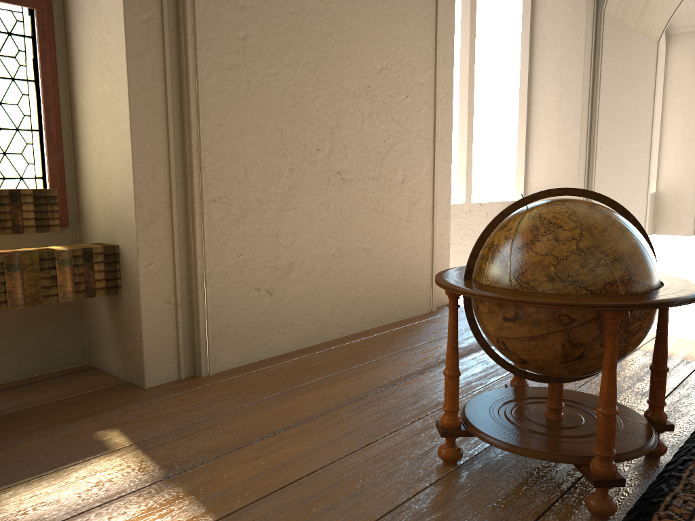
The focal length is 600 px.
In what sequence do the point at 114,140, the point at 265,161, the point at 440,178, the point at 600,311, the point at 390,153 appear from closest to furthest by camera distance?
the point at 600,311
the point at 114,140
the point at 265,161
the point at 390,153
the point at 440,178

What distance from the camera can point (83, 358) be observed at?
16.2 ft

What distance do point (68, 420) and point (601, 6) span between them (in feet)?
32.4

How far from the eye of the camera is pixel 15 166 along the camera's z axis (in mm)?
4394

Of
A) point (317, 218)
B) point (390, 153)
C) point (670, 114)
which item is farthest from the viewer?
point (670, 114)

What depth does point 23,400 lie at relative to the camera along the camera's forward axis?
4.13 metres

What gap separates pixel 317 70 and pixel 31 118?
229 cm

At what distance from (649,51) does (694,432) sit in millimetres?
10484

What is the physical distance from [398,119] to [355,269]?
1612 millimetres

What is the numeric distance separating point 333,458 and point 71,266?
7.52ft

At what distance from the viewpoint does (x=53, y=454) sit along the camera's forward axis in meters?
3.30

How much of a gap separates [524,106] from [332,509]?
356 inches

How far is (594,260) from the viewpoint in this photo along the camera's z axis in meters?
2.65

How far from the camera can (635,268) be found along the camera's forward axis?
2.69 meters

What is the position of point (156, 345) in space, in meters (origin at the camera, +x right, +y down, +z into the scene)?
(-1.40, 0.53, 4.39)

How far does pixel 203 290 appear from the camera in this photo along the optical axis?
454 centimetres

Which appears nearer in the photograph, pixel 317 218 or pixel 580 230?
pixel 580 230

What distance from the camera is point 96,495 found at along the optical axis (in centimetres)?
287

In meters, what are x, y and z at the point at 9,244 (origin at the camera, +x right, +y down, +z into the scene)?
(-2.49, -0.21, 4.43)

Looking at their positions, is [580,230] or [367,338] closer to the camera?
[580,230]

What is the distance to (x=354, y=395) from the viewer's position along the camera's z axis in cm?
419

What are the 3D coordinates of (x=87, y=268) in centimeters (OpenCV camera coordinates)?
(-183, -2, 422)

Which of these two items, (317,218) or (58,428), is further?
(317,218)
